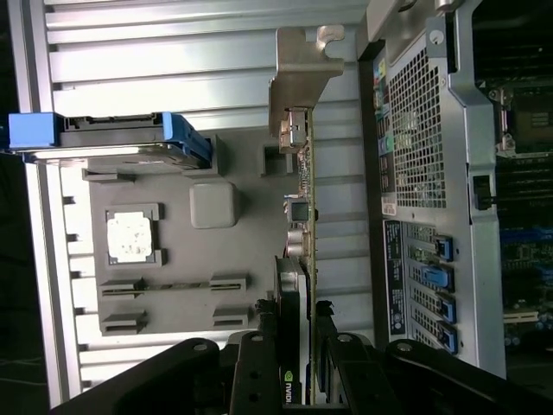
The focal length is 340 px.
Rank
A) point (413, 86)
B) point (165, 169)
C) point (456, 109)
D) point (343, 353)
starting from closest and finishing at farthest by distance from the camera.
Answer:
1. point (343, 353)
2. point (456, 109)
3. point (413, 86)
4. point (165, 169)

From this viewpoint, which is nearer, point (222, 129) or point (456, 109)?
point (456, 109)

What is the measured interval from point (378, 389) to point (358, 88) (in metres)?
0.330

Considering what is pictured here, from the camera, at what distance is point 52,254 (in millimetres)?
362

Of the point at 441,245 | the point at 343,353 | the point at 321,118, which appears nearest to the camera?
the point at 343,353

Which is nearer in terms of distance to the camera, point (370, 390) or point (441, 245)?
point (370, 390)

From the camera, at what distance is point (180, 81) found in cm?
35.5

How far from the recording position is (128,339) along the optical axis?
366 mm

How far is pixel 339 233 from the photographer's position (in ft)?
1.190

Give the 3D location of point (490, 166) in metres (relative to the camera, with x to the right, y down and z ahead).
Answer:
(0.123, -0.026, 0.193)

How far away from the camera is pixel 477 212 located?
0.195 meters

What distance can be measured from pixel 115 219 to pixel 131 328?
11.0 centimetres

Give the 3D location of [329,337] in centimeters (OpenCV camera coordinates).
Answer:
(1.7, 4.0, 10.9)

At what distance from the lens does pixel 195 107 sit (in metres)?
0.356

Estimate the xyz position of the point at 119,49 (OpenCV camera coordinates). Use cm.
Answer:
(-16.3, -17.0, 35.3)

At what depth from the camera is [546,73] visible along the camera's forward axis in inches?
13.31

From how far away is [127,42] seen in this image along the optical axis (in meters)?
0.353

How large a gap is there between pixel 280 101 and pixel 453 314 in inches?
6.94

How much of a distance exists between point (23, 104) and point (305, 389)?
39.9 cm

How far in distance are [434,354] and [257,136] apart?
29.2cm

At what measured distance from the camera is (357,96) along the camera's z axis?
355 mm

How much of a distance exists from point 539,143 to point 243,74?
0.310m

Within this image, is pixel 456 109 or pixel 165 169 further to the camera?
pixel 165 169
